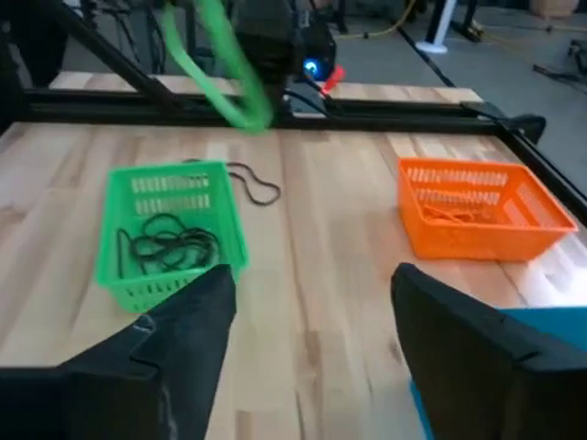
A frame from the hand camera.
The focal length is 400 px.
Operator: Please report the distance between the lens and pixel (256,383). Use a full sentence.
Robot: The camera sees pixel (256,383) at a depth of 29.4 centimeters.
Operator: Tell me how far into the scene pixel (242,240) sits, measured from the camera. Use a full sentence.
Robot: The depth of pixel (242,240) is 32.4 centimeters.
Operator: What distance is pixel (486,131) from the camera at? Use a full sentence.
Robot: The estimated depth of pixel (486,131) from the camera is 62.9 centimeters.
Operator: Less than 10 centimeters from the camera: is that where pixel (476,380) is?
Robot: yep
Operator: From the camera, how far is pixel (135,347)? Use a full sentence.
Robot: Pixel (135,347) has a depth from the camera of 6.2 centimeters.
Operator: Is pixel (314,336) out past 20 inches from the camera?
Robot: nope
